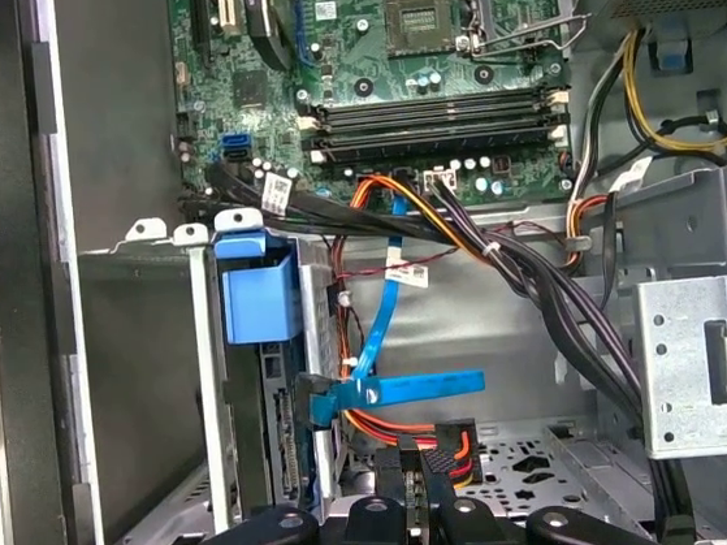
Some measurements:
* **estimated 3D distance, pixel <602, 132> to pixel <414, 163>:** 121 mm
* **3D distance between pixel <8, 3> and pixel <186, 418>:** 219 mm
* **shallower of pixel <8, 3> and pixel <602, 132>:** Pixel <8, 3>
